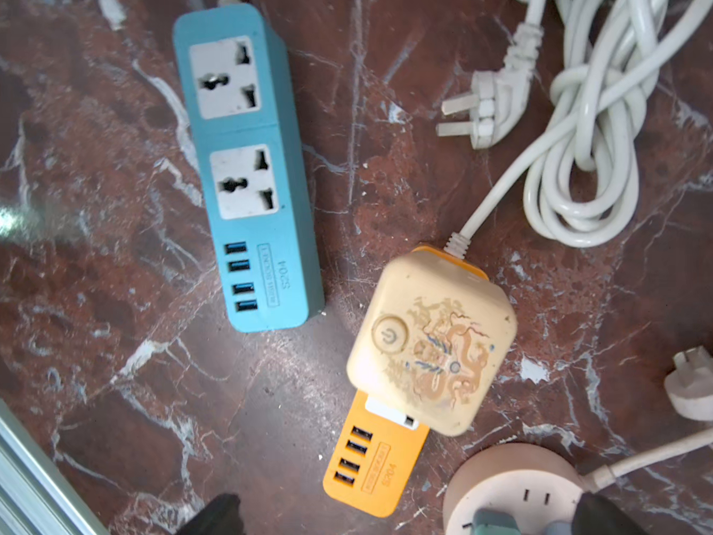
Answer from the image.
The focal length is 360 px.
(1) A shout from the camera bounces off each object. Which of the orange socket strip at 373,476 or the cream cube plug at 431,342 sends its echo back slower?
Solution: The orange socket strip.
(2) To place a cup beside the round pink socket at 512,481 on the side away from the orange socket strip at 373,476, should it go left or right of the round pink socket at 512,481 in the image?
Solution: Right.
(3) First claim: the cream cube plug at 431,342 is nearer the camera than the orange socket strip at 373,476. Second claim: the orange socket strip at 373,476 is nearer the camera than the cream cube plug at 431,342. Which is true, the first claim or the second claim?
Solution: The first claim.
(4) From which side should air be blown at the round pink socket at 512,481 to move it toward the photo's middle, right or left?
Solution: Right.
